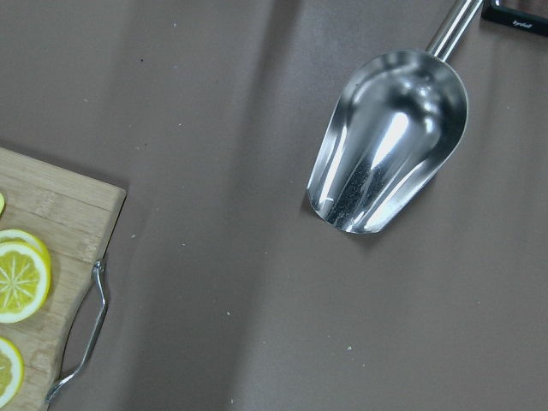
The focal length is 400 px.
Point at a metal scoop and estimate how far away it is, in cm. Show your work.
Location: (398, 122)
Opposite edges: (346, 85), (460, 137)
Size in pixels = sqrt((460 - 346)^2 + (137 - 85)^2) = 125 px
True size: about 9.5 cm
Distance = focal length * true size / size in pixels = 400 * 9.5 / 125 = 30.4 cm
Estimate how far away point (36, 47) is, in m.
0.35
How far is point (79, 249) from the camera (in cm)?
31.8
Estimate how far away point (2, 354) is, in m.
0.30
